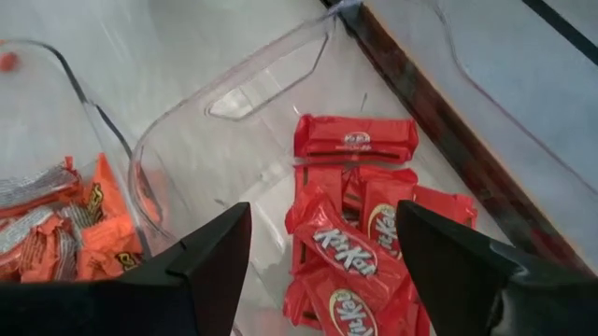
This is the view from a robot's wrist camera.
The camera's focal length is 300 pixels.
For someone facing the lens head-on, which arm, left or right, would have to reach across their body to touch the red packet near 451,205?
right
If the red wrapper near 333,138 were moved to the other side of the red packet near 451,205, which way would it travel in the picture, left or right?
right
